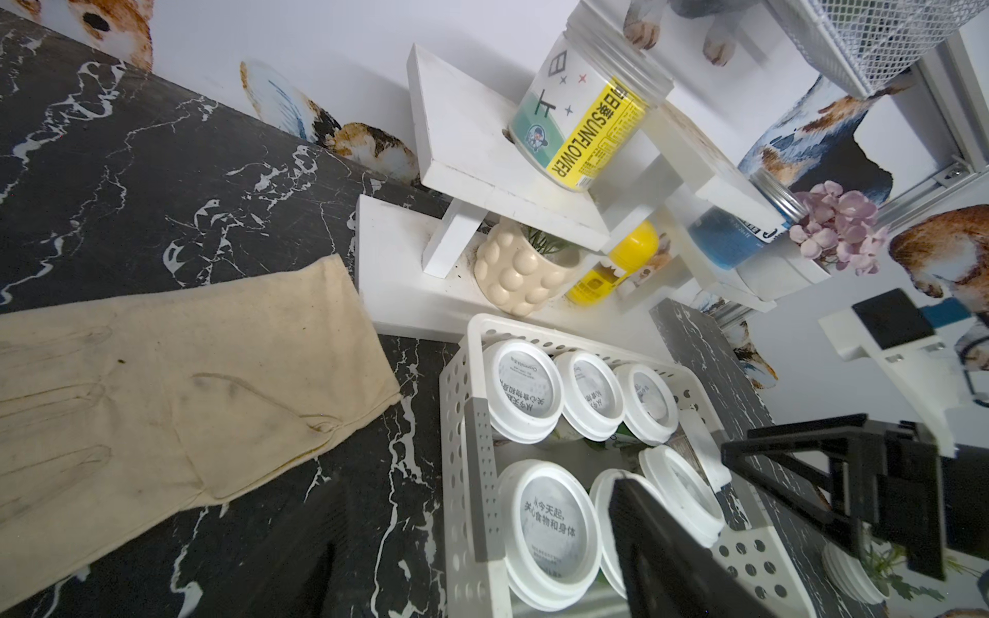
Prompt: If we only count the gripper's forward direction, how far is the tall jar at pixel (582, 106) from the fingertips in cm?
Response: ~19.6 cm

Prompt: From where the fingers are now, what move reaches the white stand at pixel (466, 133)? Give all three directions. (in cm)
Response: 1.2 cm left, 7.8 cm up and 19.1 cm forward

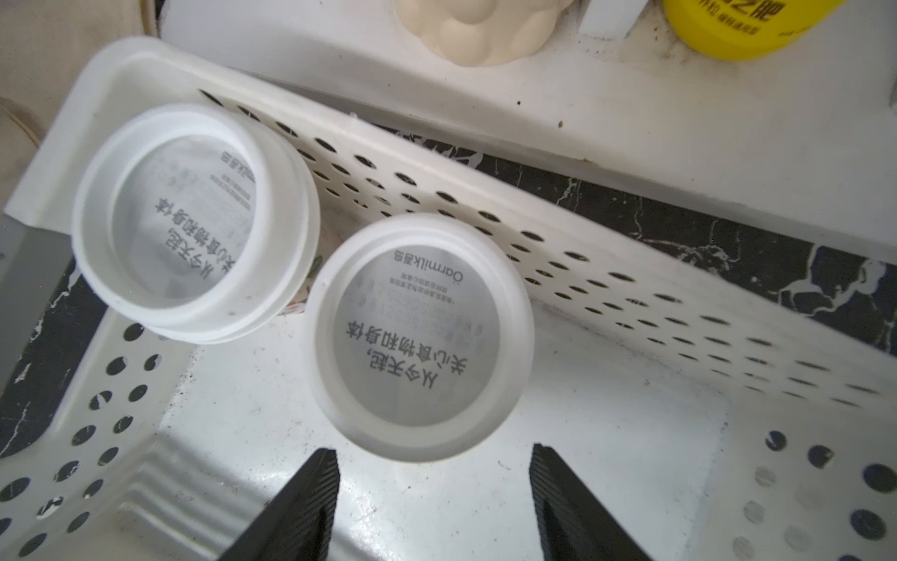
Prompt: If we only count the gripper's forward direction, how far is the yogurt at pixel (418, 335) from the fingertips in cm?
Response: ~1.5 cm

